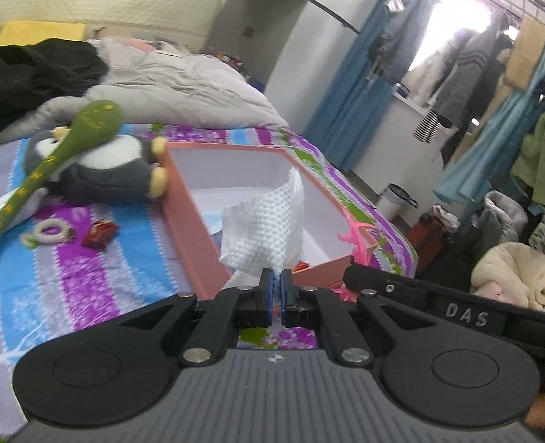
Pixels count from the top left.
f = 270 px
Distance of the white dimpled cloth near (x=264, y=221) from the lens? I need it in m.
0.161 m.
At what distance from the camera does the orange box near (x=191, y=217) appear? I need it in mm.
382 mm.
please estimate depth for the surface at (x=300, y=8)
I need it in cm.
153.2 cm.
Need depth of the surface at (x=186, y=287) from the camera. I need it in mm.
403 mm.
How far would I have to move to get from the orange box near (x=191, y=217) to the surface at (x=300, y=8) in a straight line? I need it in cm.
198.2 cm.
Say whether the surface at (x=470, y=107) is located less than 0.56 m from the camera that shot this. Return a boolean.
False
